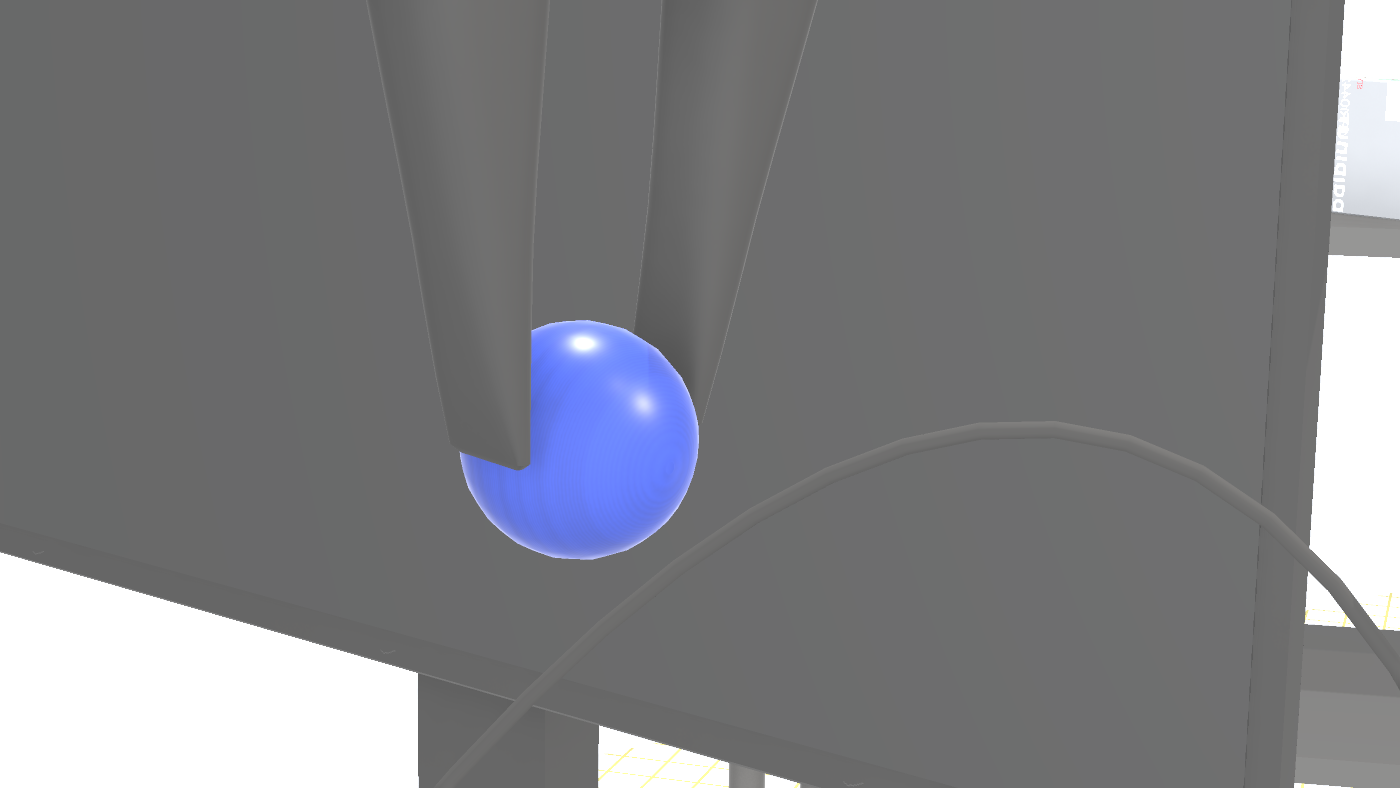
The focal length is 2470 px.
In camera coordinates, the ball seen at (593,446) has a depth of 15.4 in.
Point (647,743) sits 119.6 in from the camera.
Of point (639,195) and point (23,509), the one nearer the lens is point (639,195).
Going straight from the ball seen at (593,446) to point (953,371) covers 9.9 in.
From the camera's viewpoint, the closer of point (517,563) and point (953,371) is point (953,371).
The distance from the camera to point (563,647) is 28.7 in.
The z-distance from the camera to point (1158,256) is 23.1 in.
